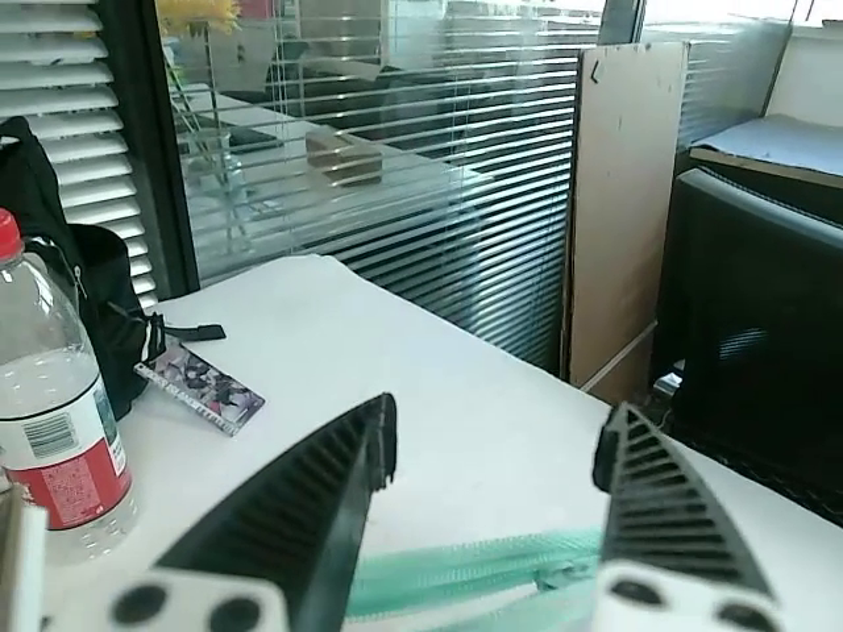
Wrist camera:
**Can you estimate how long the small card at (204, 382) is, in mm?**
90mm

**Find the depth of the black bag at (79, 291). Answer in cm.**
40.1cm

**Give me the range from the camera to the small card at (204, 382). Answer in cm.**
49.0cm

